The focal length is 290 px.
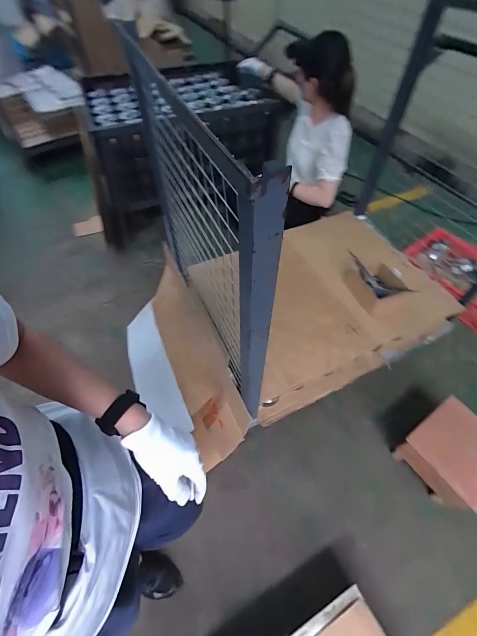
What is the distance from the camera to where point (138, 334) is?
143.9 cm

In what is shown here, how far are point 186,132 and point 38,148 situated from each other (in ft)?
6.472

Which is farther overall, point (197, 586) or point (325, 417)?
point (325, 417)

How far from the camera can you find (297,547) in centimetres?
108.6

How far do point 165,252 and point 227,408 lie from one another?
2.666 feet

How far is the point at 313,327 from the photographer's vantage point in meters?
1.135

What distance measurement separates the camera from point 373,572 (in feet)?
3.203

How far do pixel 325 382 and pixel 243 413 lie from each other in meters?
0.319

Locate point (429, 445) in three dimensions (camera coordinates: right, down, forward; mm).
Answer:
(706, 470, 1089)

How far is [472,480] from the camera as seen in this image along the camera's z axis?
99.5 centimetres

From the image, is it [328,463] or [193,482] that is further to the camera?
[328,463]

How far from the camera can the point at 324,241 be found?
1291 millimetres

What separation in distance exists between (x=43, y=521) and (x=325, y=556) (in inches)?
45.96

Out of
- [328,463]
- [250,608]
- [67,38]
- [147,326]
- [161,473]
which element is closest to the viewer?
[161,473]

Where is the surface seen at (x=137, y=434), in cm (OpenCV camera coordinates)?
(-13.3, 15.4, 38.7)

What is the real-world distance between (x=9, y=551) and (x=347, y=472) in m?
1.321

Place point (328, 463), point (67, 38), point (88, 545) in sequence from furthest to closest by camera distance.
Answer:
point (67, 38) > point (328, 463) > point (88, 545)

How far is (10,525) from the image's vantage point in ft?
0.659

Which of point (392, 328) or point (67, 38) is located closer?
point (392, 328)

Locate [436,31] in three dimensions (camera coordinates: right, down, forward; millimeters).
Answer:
(679, -983, 1009)

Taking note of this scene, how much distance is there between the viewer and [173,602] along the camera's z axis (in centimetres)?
94.7

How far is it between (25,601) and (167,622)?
97.3cm

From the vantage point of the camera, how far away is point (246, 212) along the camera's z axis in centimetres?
48.7
